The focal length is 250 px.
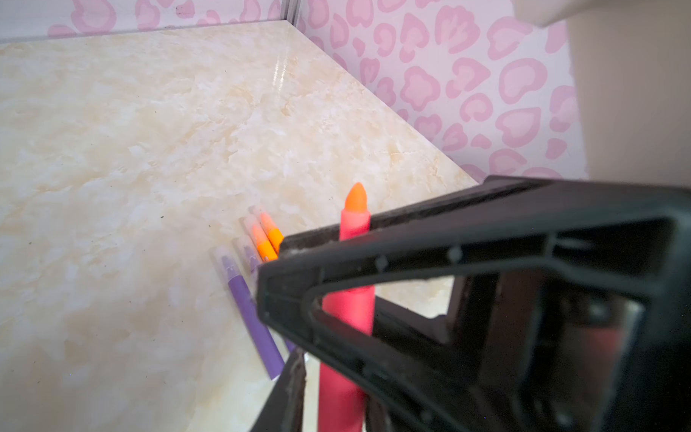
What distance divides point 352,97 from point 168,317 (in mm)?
481

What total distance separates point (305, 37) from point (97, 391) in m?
0.68

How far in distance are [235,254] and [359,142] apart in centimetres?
29.2

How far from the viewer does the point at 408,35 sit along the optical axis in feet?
1.78

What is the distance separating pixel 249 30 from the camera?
1.737 feet

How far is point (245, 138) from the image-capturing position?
363 mm

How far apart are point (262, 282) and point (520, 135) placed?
0.61 meters

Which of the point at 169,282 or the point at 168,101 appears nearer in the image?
the point at 169,282

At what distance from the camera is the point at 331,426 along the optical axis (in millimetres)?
81

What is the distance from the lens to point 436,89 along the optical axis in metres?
0.56

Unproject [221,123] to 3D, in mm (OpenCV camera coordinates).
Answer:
(-180, -125, 360)

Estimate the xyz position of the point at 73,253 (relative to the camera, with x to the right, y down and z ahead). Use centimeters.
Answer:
(-24.3, 3.1, 21.4)

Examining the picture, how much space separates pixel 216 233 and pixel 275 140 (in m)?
0.17

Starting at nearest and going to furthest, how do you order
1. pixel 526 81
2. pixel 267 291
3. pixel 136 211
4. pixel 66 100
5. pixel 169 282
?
pixel 267 291
pixel 169 282
pixel 136 211
pixel 66 100
pixel 526 81

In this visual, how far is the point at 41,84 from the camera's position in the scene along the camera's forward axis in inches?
11.19

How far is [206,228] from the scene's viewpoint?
27.2 centimetres

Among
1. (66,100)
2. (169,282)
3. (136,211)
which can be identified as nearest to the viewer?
(169,282)

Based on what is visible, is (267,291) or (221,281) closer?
(267,291)

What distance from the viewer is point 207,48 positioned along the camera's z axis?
441 millimetres

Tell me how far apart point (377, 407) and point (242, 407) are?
193mm

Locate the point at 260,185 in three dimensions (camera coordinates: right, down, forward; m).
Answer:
(-0.112, -0.038, 0.330)

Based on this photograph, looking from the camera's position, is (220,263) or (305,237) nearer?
(305,237)

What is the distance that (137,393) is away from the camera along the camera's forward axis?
0.609 feet
